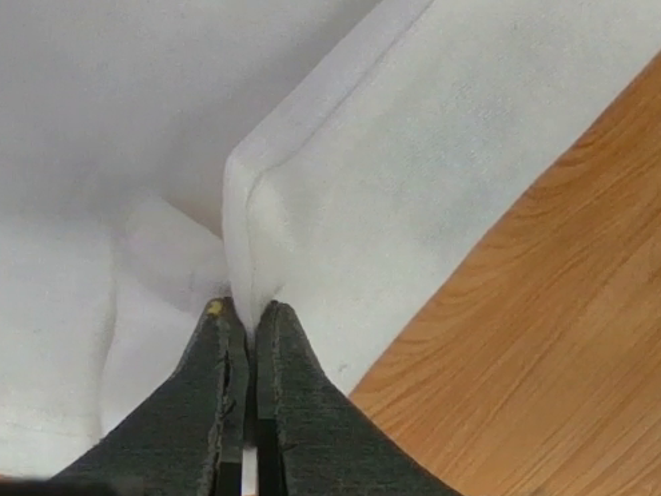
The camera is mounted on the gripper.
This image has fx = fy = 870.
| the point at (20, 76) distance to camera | 0.145 m |
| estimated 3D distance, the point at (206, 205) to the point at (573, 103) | 0.070 m |
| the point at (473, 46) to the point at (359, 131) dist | 0.024 m |
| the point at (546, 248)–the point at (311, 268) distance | 0.050 m |
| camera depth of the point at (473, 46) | 0.147 m |
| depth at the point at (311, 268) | 0.166 m |
